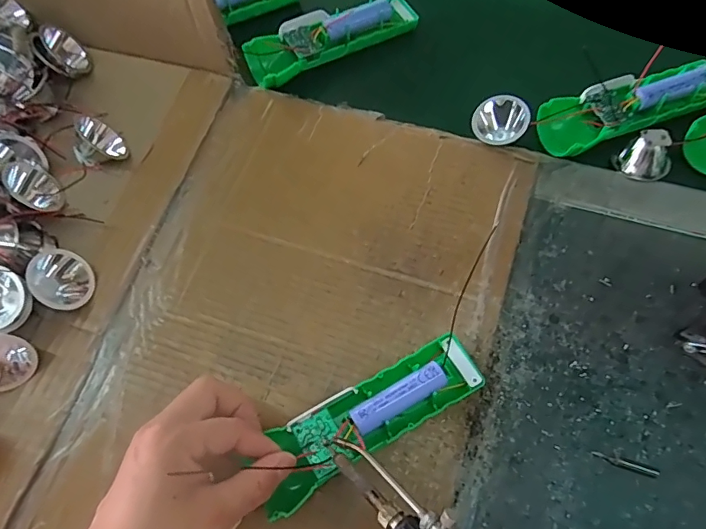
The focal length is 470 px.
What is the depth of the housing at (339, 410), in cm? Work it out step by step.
Opposite edges: (265, 507), (476, 366)
Real size ~ 15.8 cm
Size in pixels = sqrt((476 - 265)**2 + (507 - 366)**2) = 254 px
Depth = focal length * real size / size in pixels = 470 * 15.8 / 254 = 29.2 cm
